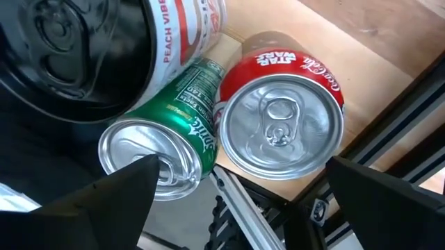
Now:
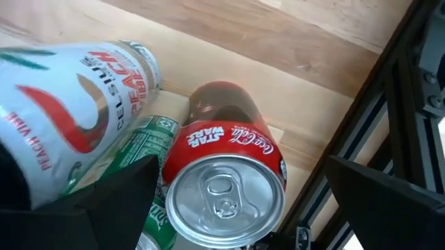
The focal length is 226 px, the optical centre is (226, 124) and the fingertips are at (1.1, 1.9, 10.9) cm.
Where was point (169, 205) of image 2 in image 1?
[222, 119]
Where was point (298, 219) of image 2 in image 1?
[318, 193]
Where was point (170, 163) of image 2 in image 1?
[233, 78]
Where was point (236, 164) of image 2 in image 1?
[302, 92]
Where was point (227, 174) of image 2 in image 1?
[291, 98]
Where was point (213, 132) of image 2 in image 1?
[285, 55]
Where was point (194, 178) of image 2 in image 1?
[256, 97]
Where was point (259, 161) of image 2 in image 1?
[326, 93]
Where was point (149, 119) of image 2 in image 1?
[200, 59]
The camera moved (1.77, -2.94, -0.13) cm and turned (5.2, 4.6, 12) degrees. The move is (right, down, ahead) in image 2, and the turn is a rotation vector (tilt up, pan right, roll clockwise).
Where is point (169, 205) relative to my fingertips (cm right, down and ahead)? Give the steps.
Same point in image 1: (222, 119)
Lens distortion: small
Without the rotation = (222, 119) rotated by (-5.2, -4.6, -12) degrees = (205, 142)
Parallax in y = 142 - 205 = -63 px
Pixels from centre = 142 - 124 = 18 px
Depth = (focal length * move down - pixels from centre * move ahead) / parallax = (226 * (-2.94) - 18 * (-0.13)) / (-63) = (-664.44 - (-2.34)) / (-63) = -662.1 / (-63) = 10.5 cm
Right of the camera = (x - centre x) * depth / focal length = (169 - 226) * 10.5 / 226 = -2.6 cm
Down from the camera = (y - centre y) * depth / focal length = (205 - 124) * 10.5 / 226 = 3.8 cm
Offset = (right, down, depth) - fingertips = (-2.6, 3.8, 10.5) - (1.1, 1.9, 10.9) = (-3.7, 1.9, -0.4) cm
Between the fingers? maybe
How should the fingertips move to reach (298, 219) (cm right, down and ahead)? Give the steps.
Same point in image 1: (318, 193)
Lens distortion: small
Without the rotation = (318, 193) rotated by (-5.2, -4.6, -12) degrees = (314, 194)
Parallax in y = 194 - 219 = -25 px
Pixels from centre = 194 - 124 = 70 px
Depth = (focal length * move down - pixels from centre * move ahead) / parallax = (226 * (-2.94) - 70 * (-0.13)) / (-25) = (-664.44 - (-9.1)) / (-25) = -655.34 / (-25) = 26.2 cm
Right of the camera ~ 8.4 cm
Down from the camera ~ 11.2 cm
Offset = (right, down, depth) - fingertips = (8.4, 11.2, 26.2) - (1.1, 1.9, 10.9) = (7.3, 9.3, 15.3) cm
Between the fingers? no
